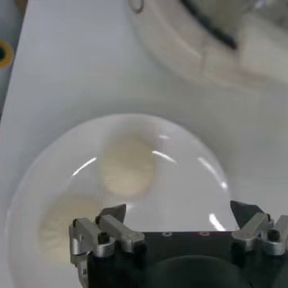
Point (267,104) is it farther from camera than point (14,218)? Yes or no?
Yes
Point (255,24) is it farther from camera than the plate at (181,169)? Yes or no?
No
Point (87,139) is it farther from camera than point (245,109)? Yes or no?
No
